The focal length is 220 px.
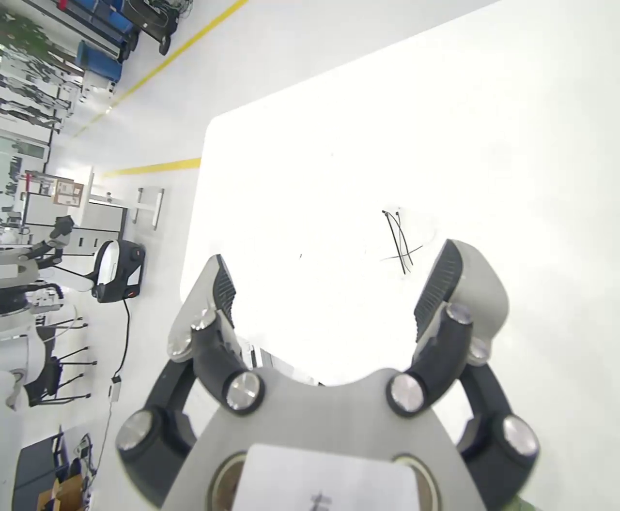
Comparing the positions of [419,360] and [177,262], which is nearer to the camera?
[419,360]

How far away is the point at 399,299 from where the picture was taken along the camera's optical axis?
0.320 metres

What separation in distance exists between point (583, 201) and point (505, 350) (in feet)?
0.593

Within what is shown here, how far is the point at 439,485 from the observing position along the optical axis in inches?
1.76

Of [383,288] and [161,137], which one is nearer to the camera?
[383,288]

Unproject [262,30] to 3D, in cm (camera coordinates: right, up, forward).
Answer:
(-53.8, 169.2, 175.5)

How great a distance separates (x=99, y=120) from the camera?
13.174ft

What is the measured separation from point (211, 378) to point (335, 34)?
184.5 cm

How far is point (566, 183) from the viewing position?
9.26 inches

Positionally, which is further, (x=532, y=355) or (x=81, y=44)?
(x=81, y=44)

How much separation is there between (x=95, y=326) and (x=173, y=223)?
98.17 inches

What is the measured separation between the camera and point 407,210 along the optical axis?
32.6 centimetres

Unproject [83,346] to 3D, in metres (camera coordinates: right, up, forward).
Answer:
(-3.816, -1.673, 3.355)

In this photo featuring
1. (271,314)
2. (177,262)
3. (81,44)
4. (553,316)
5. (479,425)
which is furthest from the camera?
(81,44)

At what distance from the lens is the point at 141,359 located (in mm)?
2317

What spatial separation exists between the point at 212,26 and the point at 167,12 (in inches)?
41.64

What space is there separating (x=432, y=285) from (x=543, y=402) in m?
0.273

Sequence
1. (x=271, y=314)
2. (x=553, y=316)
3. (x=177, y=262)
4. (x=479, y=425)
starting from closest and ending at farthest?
1. (x=479, y=425)
2. (x=553, y=316)
3. (x=271, y=314)
4. (x=177, y=262)

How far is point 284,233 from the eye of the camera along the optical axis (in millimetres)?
464

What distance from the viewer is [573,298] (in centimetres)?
22.4

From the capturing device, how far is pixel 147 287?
241.0 cm

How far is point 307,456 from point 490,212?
31.5 cm

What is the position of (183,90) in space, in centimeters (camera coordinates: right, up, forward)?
(-162.7, 166.1, 242.0)
